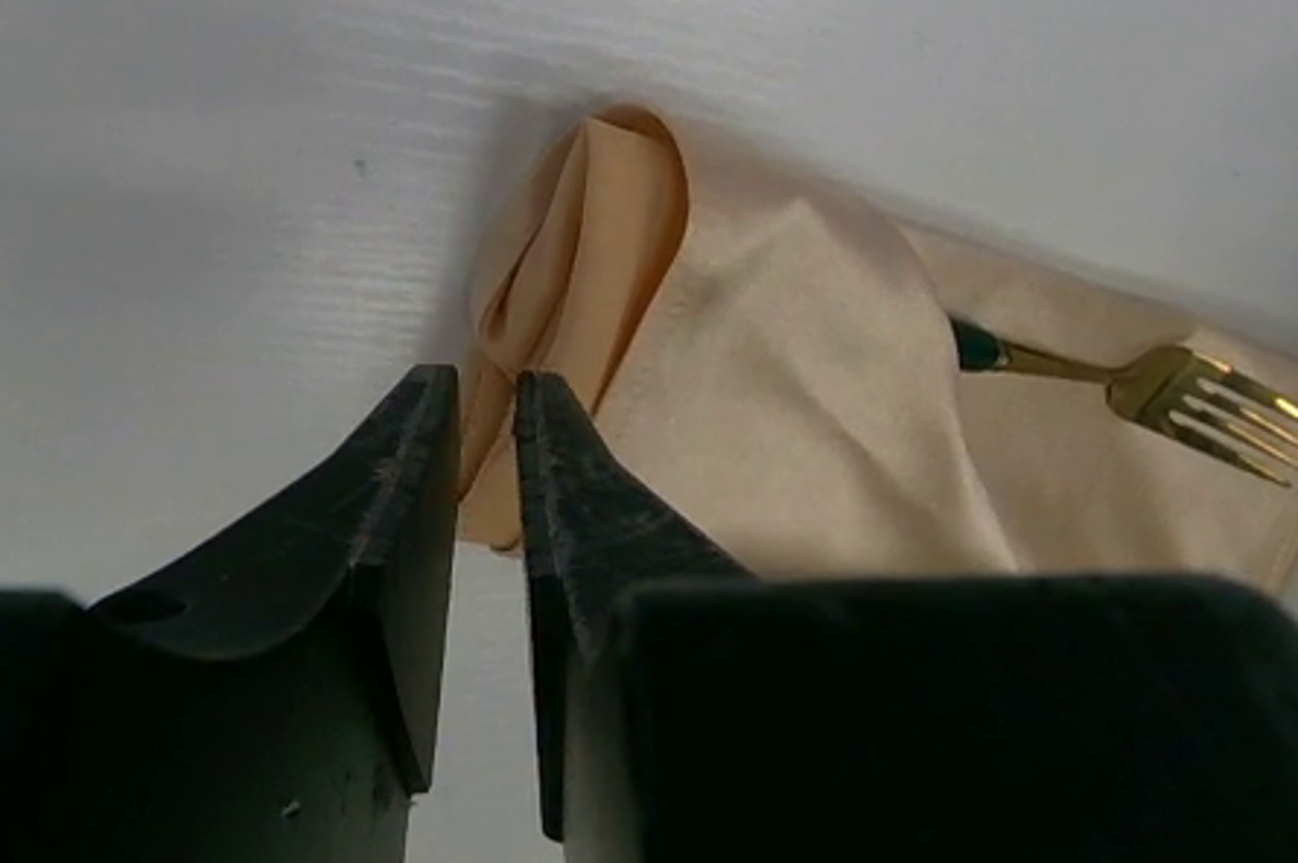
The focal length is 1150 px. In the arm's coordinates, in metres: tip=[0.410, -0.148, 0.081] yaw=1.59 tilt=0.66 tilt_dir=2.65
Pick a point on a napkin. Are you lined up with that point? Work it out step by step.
Napkin: pixel (745, 322)
Where the gripper would land, going straight down: (367, 241)
Gap right in the image: about 0.065 m
Gap up in the image: about -0.016 m
Image right, in the arm's axes = (cos(yaw), sin(yaw)) = (cos(1.59), sin(1.59)) = (-0.019, 1.000)
Image up, in the arm's axes = (-sin(yaw), cos(yaw)) = (-1.000, -0.019)
Move = gap right * image right + gap up * image up = 0.065 * (-0.019, 1.000) + (-0.016) * (-1.000, -0.019) = (0.015, 0.065) m
Goal = tip + move = (0.410, -0.148) + (0.015, 0.065) = (0.425, -0.083) m
Distance to move = sqrt(0.015^2 + 0.065^2) = 0.067 m
Lined up (within 0.02 m)? 0.067 >= 0.02, so no
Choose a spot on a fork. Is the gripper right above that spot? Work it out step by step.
Fork: pixel (1174, 392)
Where the gripper would land, going straight down: (367, 241)
Gap right in the image: about 0.193 m
Gap up in the image: about -0.057 m
Image right, in the arm's axes = (cos(yaw), sin(yaw)) = (cos(1.59), sin(1.59)) = (-0.019, 1.000)
Image up, in the arm's axes = (-sin(yaw), cos(yaw)) = (-1.000, -0.019)
Move = gap right * image right + gap up * image up = 0.193 * (-0.019, 1.000) + (-0.057) * (-1.000, -0.019) = (0.053, 0.194) m
Goal = tip + move = (0.410, -0.148) + (0.053, 0.194) = (0.463, 0.046) m
Distance to move = sqrt(0.053^2 + 0.194^2) = 0.201 m
Lined up (within 0.02 m)? 0.201 >= 0.02, so no
